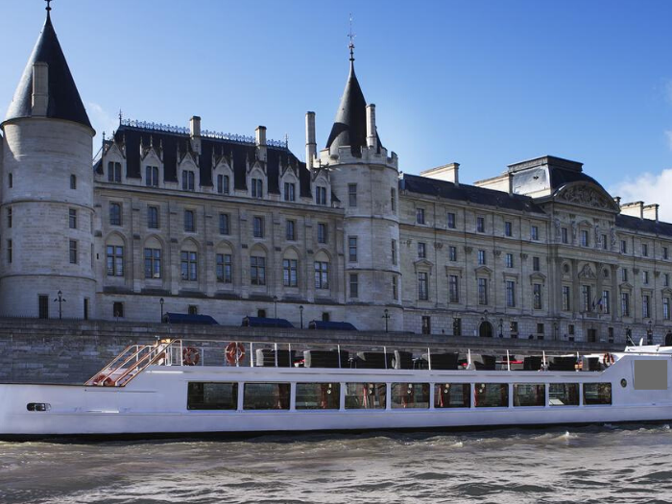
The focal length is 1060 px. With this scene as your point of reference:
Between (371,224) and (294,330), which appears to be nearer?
(294,330)

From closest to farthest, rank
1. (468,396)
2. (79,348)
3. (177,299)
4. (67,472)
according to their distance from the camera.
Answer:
(67,472) < (468,396) < (79,348) < (177,299)

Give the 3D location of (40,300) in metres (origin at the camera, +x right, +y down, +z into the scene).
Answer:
(-15.05, 2.50, 54.57)

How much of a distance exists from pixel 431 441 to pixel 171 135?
3680 centimetres

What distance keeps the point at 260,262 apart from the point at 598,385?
3058cm

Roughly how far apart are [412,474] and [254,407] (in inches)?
357

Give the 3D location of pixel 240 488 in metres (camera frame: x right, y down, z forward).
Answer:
(-2.13, 5.27, 23.73)

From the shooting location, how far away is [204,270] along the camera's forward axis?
6346cm

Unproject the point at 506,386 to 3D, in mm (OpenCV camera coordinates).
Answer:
(6136, 4842, 37916)

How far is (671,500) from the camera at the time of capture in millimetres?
22277

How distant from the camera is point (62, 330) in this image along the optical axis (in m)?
49.2

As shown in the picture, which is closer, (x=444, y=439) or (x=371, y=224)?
(x=444, y=439)

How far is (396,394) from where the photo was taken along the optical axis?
36064 mm

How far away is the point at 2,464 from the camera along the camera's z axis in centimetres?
2691

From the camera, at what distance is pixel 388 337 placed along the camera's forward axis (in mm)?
60079

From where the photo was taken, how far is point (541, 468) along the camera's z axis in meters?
27.2

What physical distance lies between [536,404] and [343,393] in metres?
7.94

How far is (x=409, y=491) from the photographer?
76.7 feet

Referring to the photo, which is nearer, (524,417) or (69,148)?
(524,417)

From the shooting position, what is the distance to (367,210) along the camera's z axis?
2730 inches

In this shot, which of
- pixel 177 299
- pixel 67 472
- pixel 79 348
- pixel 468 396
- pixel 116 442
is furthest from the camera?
pixel 177 299

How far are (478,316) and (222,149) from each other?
80.3ft

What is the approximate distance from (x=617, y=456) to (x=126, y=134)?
1642 inches
